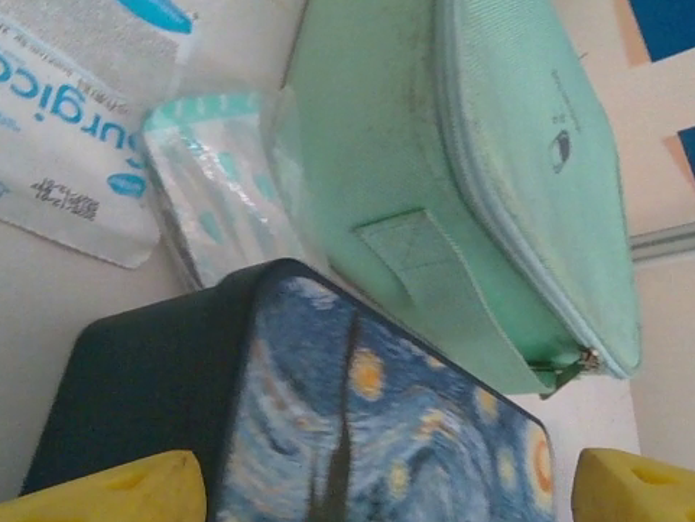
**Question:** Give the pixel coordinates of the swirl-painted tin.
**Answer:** (377, 399)

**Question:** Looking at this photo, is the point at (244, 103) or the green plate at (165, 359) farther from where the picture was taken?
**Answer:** not in this picture

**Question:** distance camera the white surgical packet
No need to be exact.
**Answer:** 17 cm

